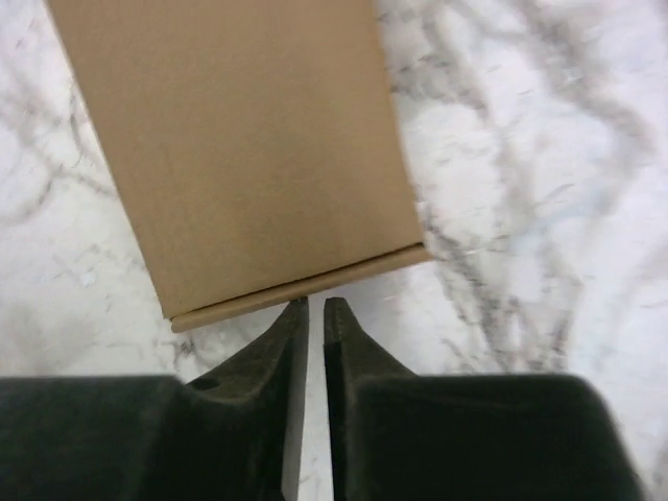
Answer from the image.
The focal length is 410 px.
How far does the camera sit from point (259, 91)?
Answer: About 12.3 cm.
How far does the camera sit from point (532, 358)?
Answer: About 20.5 cm.
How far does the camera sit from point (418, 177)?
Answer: About 18.5 cm.
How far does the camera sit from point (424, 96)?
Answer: About 18.0 cm.
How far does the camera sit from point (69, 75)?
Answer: About 16.5 cm.
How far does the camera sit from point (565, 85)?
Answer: About 18.5 cm.
